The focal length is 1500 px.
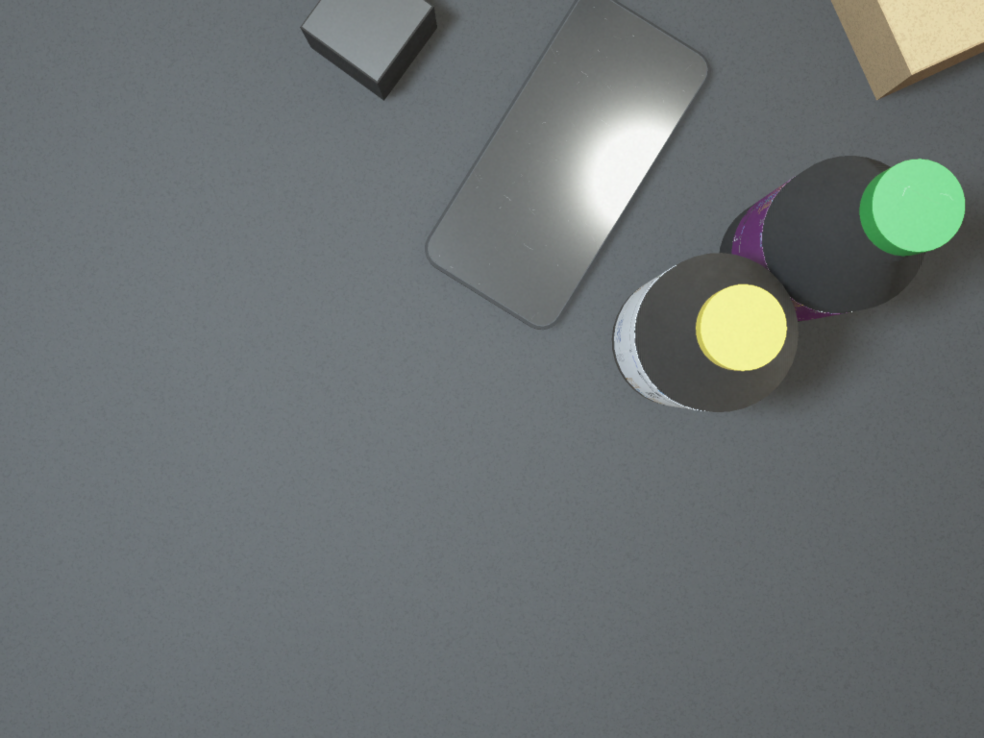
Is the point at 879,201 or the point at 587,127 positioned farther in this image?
the point at 587,127

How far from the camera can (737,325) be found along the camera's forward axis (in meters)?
0.53

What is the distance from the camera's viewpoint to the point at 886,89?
69.8 cm

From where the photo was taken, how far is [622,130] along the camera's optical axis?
71.0 centimetres

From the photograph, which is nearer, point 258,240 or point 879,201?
point 879,201

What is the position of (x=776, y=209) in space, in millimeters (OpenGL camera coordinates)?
(110, 62, -580)

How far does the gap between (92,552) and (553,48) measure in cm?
32.4

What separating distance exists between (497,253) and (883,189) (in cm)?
25.5

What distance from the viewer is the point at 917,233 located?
0.49 meters

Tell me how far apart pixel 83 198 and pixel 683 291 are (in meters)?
0.31

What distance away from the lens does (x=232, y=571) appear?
717mm

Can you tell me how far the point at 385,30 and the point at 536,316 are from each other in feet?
0.49

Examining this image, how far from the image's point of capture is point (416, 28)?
0.68m

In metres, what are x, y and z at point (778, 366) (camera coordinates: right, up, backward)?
(0.109, 0.001, -0.572)

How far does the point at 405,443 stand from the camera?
718 mm

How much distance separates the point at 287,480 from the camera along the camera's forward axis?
28.24 inches
